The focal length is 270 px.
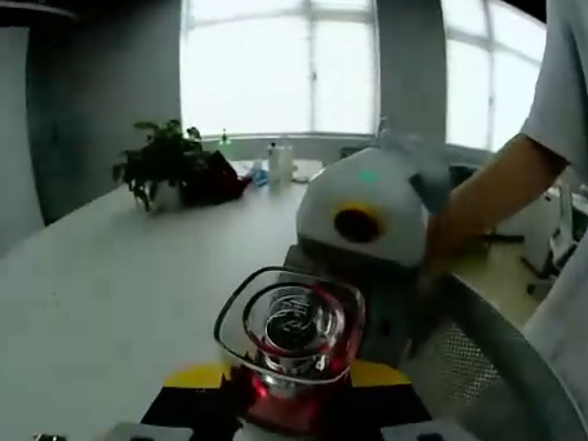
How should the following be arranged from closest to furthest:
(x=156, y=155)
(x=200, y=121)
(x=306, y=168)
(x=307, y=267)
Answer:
(x=307, y=267) → (x=156, y=155) → (x=306, y=168) → (x=200, y=121)

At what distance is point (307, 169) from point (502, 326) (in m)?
1.507

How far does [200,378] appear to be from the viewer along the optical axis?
86mm

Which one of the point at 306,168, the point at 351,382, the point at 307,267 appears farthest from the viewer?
the point at 306,168

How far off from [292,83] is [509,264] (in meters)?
2.563

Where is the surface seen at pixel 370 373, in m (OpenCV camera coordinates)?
(0.030, 0.058, 0.090)

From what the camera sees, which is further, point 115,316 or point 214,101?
point 214,101

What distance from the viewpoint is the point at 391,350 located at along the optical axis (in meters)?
0.135

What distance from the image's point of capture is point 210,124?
7.728ft

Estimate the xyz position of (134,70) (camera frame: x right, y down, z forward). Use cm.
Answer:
(-153.4, -151.2, 206.0)

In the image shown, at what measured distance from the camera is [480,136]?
218.9cm

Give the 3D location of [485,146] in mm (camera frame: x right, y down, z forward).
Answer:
(1957, -787, 2225)

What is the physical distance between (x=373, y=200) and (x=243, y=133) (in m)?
2.451

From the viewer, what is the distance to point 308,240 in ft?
0.519

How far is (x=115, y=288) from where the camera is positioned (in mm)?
500

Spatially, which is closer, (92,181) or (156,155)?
(156,155)

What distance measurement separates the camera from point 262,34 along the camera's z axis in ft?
6.583

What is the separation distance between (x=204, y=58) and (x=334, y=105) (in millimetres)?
1265

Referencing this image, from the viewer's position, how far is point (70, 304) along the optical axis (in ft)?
1.393

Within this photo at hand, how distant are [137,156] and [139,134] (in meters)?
1.828

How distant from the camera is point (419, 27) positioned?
1831 mm

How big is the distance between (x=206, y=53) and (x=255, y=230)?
84.09 inches

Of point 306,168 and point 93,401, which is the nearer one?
point 93,401
